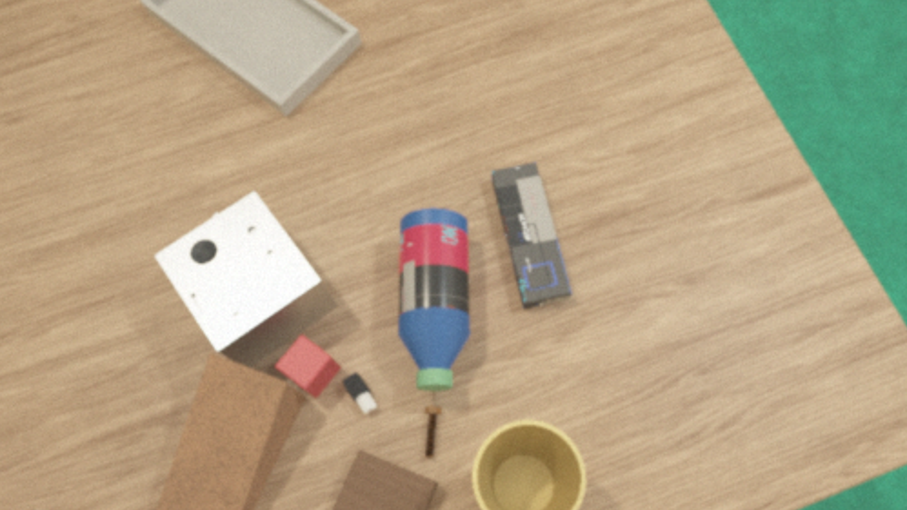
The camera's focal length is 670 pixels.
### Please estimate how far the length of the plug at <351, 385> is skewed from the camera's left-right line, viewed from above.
Approx. 56 deg.

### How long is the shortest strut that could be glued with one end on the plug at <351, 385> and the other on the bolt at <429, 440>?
Approx. 4.2 cm.

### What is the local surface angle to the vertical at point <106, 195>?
Approx. 90 deg.

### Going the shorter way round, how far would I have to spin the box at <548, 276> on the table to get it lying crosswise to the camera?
Approx. 79 deg.

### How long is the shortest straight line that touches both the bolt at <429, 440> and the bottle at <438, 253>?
Approx. 1.3 cm.

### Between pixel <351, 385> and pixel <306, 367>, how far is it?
Approx. 4.4 cm.

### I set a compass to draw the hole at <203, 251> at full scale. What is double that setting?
Approx. 2.4 cm.

